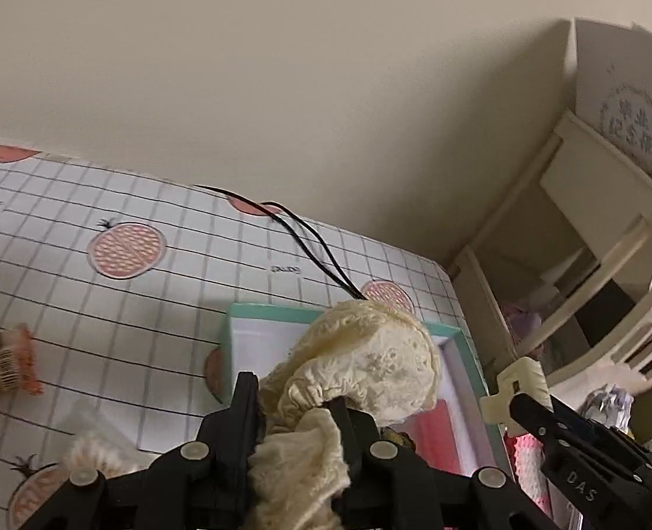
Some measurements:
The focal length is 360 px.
How far is the point at (562, 436) to the point at (254, 506)? Report lengths in millimeters. Leave out the unit. Answer: 180
How far is the point at (171, 36) to the point at (196, 356)? Report lengths in millimeters. Leave out the unit. Answer: 325
How far is the point at (544, 81) to the point at (352, 121)? Report lengths in millimeters. Leave out the unit. Answer: 278
Find the depth of the point at (544, 81). Report lengths in millimeters. Leave out the unit. Answer: 373
Depth estimate for the point at (352, 121), please. Report lengths in millimeters. Leave out the unit. Answer: 406
